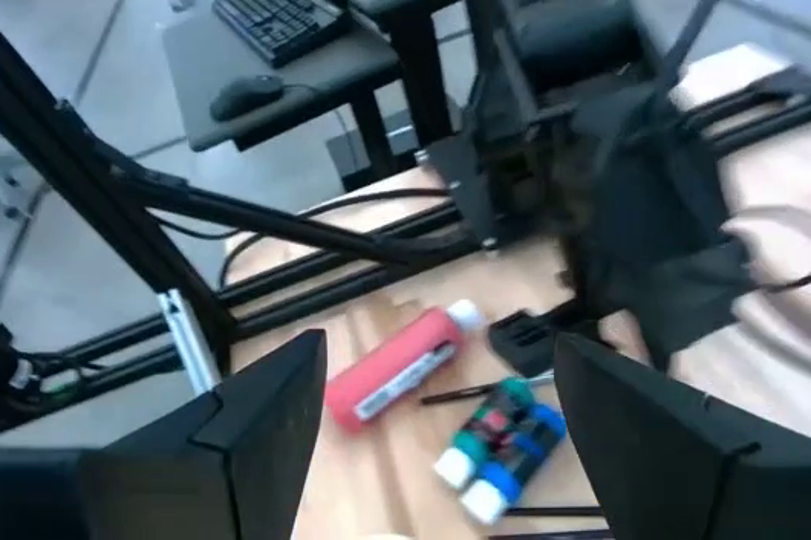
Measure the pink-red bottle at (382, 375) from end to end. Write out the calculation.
Actual size ≈ 16.1 cm
Endpoints: (332, 414), (474, 306)
Apparent size = sqrt((474 - 332)^2 + (414 - 306)^2) = 178 px
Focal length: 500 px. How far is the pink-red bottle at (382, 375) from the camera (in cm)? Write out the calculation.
Depth = focal length * actual size / apparent size = 500 * 16.1 / 178 = 45.2 cm
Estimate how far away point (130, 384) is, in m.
0.564
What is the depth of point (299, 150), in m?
2.342
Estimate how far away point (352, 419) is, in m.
0.428
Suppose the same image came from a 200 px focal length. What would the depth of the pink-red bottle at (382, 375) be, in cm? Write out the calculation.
Depth = focal length * actual size / apparent size = 200 * 16.1 / 178 = 18.1 cm
